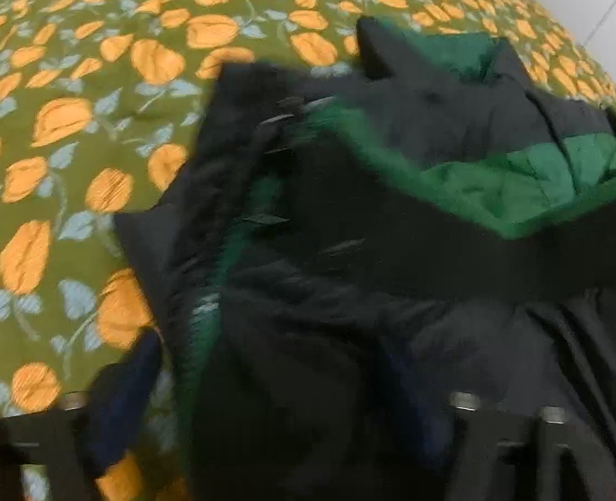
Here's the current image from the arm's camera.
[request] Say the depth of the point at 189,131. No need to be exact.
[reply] 20 centimeters.
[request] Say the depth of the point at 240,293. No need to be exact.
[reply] 14 centimeters.
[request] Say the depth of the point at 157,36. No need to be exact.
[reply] 23 centimeters.
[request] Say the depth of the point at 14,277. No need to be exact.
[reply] 14 centimeters.
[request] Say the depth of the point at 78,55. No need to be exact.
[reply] 20 centimeters.
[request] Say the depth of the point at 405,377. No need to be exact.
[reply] 9 centimeters.
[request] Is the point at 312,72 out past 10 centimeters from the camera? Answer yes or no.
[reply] Yes.
